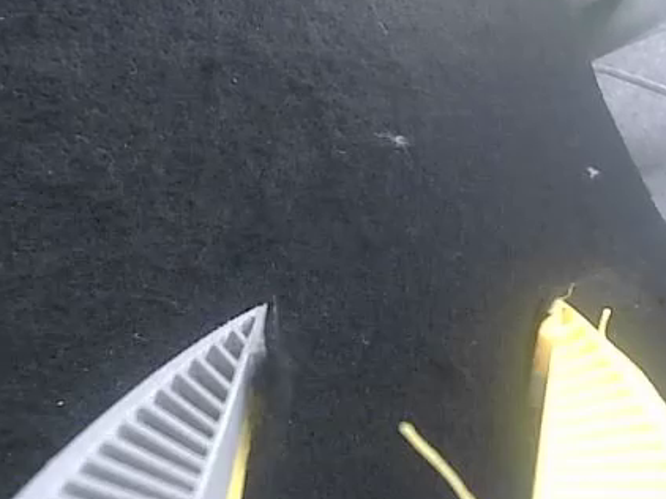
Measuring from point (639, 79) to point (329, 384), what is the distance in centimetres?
41.3

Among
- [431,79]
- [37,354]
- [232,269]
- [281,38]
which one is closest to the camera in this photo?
[37,354]

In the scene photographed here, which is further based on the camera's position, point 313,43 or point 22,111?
point 313,43

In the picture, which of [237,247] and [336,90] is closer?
[237,247]

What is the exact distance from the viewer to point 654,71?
50.7 centimetres

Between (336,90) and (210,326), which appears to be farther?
(336,90)

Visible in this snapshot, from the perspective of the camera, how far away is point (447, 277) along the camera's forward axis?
264 millimetres

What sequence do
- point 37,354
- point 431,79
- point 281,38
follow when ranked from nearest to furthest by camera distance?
point 37,354, point 281,38, point 431,79

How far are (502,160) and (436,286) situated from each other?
0.289 ft

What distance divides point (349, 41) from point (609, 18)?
0.337 meters

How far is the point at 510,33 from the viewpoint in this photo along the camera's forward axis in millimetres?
359

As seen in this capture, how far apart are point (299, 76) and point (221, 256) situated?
7.6 centimetres

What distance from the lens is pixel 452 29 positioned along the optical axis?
0.319m

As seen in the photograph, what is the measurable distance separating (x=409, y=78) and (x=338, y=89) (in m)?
0.047

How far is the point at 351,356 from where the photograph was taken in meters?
0.219

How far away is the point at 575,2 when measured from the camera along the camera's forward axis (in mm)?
531

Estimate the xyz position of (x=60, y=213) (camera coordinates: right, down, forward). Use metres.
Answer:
(-0.063, -0.008, 0.169)

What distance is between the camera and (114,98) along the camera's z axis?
0.187 metres

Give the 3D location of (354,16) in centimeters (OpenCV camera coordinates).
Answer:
(0.8, -8.9, 27.2)

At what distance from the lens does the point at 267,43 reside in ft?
0.764

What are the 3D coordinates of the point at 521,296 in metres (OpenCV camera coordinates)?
(0.078, 0.019, 0.296)

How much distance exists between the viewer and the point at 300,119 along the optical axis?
232 millimetres

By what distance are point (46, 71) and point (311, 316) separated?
0.096 meters
